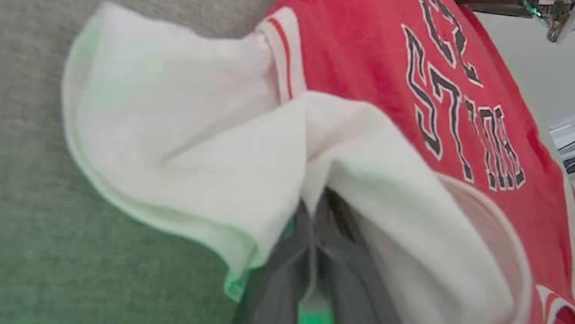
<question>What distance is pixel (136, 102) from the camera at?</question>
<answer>Approximately 0.085 m.</answer>
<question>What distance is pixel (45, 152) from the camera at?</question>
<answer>Approximately 0.078 m.</answer>
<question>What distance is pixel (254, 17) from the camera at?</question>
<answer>Approximately 0.121 m.</answer>
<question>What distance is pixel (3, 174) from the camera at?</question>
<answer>Approximately 0.073 m.</answer>
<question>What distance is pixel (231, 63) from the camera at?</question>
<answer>Approximately 0.101 m.</answer>
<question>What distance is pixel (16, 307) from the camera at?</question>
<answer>Approximately 0.072 m.</answer>
